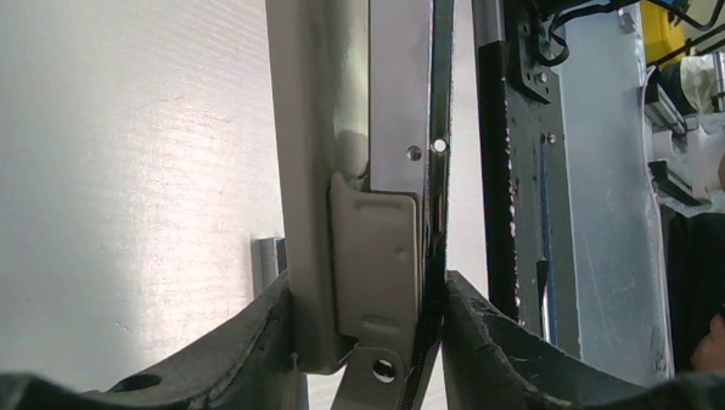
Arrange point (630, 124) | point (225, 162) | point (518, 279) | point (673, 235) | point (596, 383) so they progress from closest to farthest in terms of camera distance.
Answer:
1. point (596, 383)
2. point (225, 162)
3. point (518, 279)
4. point (630, 124)
5. point (673, 235)

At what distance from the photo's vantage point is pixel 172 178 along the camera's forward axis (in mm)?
179

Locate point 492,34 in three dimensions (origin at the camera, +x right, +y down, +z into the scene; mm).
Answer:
(100, -130, 403)

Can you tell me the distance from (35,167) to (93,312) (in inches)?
1.72

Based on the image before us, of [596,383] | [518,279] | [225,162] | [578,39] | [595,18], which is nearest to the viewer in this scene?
[596,383]

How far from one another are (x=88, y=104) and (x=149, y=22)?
0.038 metres

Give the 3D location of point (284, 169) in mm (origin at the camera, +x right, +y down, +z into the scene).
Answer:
(-17, -8, 116)

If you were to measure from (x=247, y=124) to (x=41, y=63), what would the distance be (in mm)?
72

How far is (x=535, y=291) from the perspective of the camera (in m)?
0.401

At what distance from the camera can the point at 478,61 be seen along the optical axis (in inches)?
15.72

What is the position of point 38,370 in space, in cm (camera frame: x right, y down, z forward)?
(-8.7, 4.5, 14.1)

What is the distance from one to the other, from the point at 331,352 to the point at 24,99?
110 mm

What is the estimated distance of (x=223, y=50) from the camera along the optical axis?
0.661ft

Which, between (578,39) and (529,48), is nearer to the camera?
(529,48)

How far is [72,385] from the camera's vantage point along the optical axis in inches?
5.78

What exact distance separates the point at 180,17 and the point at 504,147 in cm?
26.3

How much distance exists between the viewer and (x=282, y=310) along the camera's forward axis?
4.41 inches

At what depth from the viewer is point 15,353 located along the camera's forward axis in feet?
0.451

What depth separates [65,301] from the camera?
0.149 metres

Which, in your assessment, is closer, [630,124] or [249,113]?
[249,113]

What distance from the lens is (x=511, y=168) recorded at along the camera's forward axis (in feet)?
1.273

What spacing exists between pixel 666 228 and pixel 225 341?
110.0 centimetres

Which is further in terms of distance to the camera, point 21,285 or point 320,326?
point 21,285
